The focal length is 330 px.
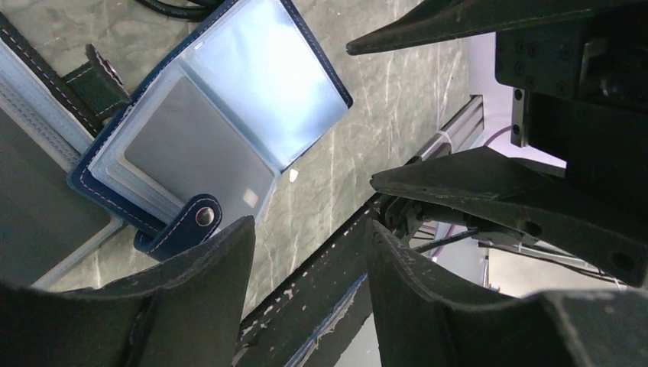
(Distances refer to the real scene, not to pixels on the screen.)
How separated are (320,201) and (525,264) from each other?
836 mm

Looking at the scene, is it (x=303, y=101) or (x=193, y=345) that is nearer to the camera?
(x=193, y=345)

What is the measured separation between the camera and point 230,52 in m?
0.18

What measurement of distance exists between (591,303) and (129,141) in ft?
0.53

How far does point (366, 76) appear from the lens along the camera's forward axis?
31.3 cm

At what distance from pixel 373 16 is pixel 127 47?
23.1 cm

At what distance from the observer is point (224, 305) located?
103 millimetres

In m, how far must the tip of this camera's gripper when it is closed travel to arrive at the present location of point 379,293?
0.05

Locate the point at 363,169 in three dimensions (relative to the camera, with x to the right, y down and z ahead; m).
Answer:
(0.040, -0.016, 0.329)

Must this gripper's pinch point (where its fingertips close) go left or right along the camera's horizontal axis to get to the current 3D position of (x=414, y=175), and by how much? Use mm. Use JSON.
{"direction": "right", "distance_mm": 56}

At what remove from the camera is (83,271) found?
154mm

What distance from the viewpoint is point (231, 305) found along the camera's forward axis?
4.38 inches

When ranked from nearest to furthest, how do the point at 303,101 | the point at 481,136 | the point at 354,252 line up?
1. the point at 303,101
2. the point at 354,252
3. the point at 481,136

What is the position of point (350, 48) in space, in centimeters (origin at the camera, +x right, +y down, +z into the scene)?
(1.2, -6.2, 14.9)

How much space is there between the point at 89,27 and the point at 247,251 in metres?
0.12

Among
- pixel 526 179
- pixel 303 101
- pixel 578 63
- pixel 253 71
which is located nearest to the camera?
pixel 578 63

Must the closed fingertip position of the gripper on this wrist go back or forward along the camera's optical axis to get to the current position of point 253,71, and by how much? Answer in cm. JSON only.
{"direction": "forward", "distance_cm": 4.1}

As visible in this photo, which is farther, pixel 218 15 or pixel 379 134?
pixel 379 134

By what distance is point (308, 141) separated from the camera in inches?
9.04

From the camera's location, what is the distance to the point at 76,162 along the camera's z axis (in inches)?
5.35

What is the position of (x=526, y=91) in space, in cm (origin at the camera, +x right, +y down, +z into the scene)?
(10.4, -4.8, 16.8)

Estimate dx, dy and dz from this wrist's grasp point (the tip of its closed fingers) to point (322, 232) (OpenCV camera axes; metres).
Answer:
(0.005, 0.023, 0.140)

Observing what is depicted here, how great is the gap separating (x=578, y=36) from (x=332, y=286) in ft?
0.83

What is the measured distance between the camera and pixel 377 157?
346mm

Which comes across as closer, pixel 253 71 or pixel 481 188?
pixel 481 188

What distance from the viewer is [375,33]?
14.4 cm

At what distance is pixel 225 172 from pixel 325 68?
0.308 ft
